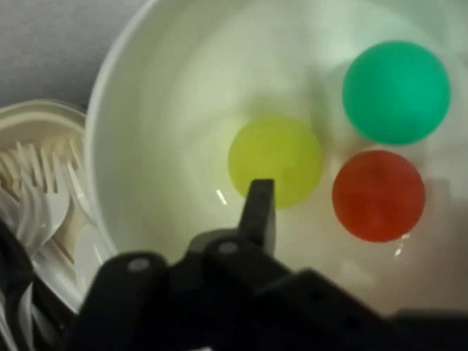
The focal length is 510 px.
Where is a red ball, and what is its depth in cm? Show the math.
Pixel: (378, 197)
Endpoints: (332, 196), (425, 196)
Size in the image = 425 - 332 = 93 px
Physical size: about 3.8 cm
Distance from the camera = focal length * physical size / size in the image = 510 * 3.8 / 93 = 20.8 cm
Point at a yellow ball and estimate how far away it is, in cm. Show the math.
Pixel: (276, 153)
Endpoints: (231, 143), (321, 175)
Size in the image = sqrt((321 - 231)^2 + (175 - 143)^2) = 96 px
Physical size: about 4.0 cm
Distance from the camera = focal length * physical size / size in the image = 510 * 4.0 / 96 = 21.2 cm
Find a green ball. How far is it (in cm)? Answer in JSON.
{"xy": [397, 92], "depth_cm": 19.3}
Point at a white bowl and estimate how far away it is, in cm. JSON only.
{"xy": [198, 17], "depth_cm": 17.7}
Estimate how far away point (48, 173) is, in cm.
24.2
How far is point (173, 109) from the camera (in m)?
0.20
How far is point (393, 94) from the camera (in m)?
0.19
